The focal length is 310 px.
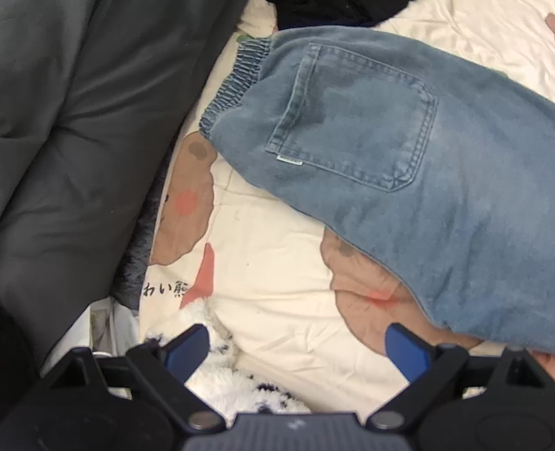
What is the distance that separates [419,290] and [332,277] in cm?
10.0

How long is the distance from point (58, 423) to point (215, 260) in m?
0.36

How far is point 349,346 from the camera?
310 millimetres

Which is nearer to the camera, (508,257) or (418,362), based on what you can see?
(418,362)

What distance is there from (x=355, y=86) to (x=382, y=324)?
274 mm

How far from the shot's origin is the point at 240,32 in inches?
18.01

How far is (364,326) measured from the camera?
1.013 feet

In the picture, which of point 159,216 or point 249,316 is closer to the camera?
point 249,316

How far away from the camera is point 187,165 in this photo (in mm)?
453

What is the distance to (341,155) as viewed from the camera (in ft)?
1.09

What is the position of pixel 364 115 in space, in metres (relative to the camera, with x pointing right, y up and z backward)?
(0.098, 0.128, -0.330)

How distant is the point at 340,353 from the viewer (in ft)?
1.02

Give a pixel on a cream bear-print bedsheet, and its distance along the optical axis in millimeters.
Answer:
(282, 286), 354 millimeters

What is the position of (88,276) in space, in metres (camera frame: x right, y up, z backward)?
(-0.284, -0.070, -0.395)

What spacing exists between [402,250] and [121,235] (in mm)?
388

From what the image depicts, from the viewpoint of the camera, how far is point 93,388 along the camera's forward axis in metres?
0.07

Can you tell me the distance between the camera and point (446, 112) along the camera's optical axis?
0.992 ft

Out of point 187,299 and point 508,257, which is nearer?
point 508,257
